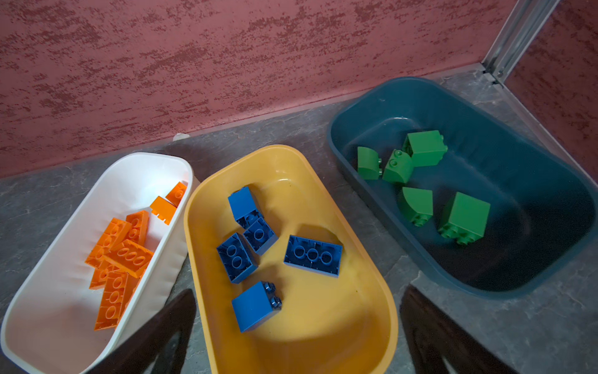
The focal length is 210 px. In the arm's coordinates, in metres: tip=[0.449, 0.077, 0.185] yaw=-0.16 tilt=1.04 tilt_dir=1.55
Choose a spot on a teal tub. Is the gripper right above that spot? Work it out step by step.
Teal tub: at (533, 200)
Where the gripper would land: (327, 314)
Offset right in the image: about 0.234 m
Offset up in the image: about 0.096 m
Image right, in the arm's axes = (cos(yaw), sin(yaw)) = (cos(-0.16), sin(-0.16)) = (0.987, -0.159)
Image up, in the arm's axes = (-sin(yaw), cos(yaw)) = (0.159, 0.987)
Move = offset right * image right + offset up * image up = 0.234 * (0.987, -0.159) + 0.096 * (0.159, 0.987) = (0.246, 0.058) m
Target = tip + move = (0.449, 0.077) + (0.246, 0.058) = (0.695, 0.135) m
Distance to move = sqrt(0.246^2 + 0.058^2) = 0.253 m
Lined up (within 0.02 m)? 0.253 >= 0.02, so no
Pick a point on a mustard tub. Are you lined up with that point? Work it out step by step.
Mustard tub: at (323, 323)
Where the gripper would land: (327, 314)
Offset right in the image: about -0.005 m
Offset up in the image: about -0.009 m
Image right, in the arm's axes = (cos(yaw), sin(yaw)) = (cos(-0.16), sin(-0.16)) = (0.987, -0.159)
Image up, in the arm's axes = (-sin(yaw), cos(yaw)) = (0.159, 0.987)
Move = offset right * image right + offset up * image up = -0.005 * (0.987, -0.159) + (-0.009) * (0.159, 0.987) = (-0.006, -0.008) m
Target = tip + move = (0.449, 0.077) + (-0.006, -0.008) = (0.443, 0.069) m
Distance to move = sqrt((-0.006)^2 + (-0.008)^2) = 0.010 m
Lined up (within 0.02 m)? 0.010 < 0.02, so yes
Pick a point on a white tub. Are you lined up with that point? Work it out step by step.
White tub: at (58, 259)
Where the gripper would land: (327, 314)
Offset right in the image: about -0.342 m
Offset up in the image: about 0.059 m
Image right, in the arm's axes = (cos(yaw), sin(yaw)) = (cos(-0.16), sin(-0.16)) = (0.987, -0.159)
Image up, in the arm's axes = (-sin(yaw), cos(yaw)) = (0.159, 0.987)
Move = offset right * image right + offset up * image up = -0.342 * (0.987, -0.159) + 0.059 * (0.159, 0.987) = (-0.328, 0.113) m
Target = tip + move = (0.449, 0.077) + (-0.328, 0.113) = (0.121, 0.190) m
Distance to move = sqrt((-0.328)^2 + 0.113^2) = 0.347 m
Lined up (within 0.02 m)? 0.347 >= 0.02, so no
